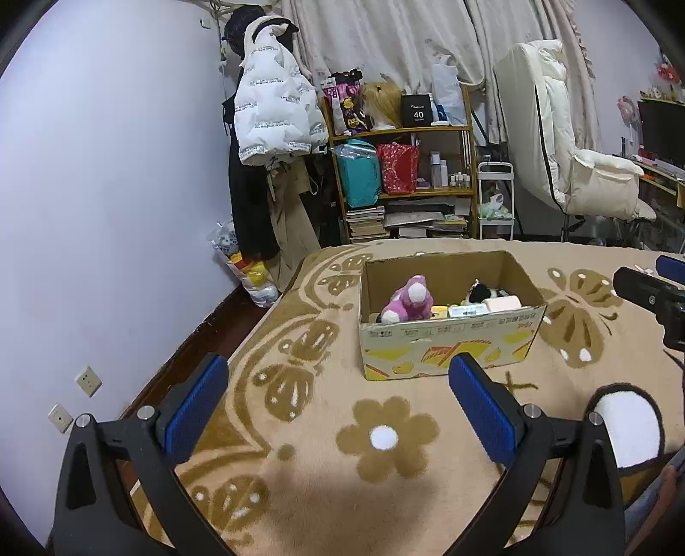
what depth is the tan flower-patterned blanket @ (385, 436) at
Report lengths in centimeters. roughly 26.4 centimeters
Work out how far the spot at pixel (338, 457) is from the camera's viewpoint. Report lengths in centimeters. roughly 24.8 centimeters
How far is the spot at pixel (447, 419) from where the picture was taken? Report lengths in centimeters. roughly 26.8 centimeters
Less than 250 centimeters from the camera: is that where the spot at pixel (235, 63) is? yes
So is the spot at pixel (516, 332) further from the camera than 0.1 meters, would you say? yes
